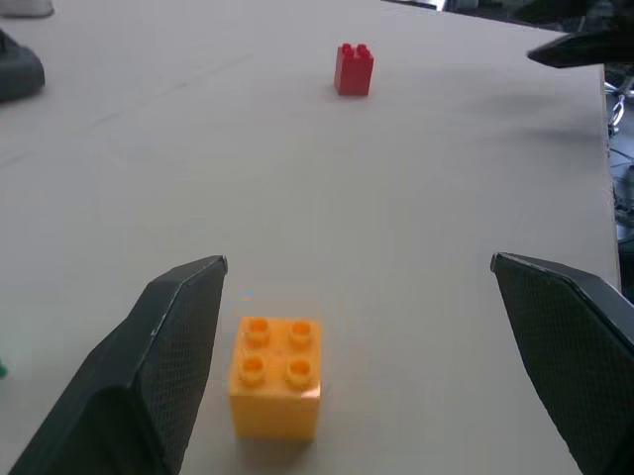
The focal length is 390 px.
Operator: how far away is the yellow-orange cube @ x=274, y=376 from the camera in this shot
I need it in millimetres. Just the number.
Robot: 131
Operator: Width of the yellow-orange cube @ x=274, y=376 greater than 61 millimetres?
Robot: No
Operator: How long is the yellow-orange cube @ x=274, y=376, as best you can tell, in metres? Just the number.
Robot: 0.043
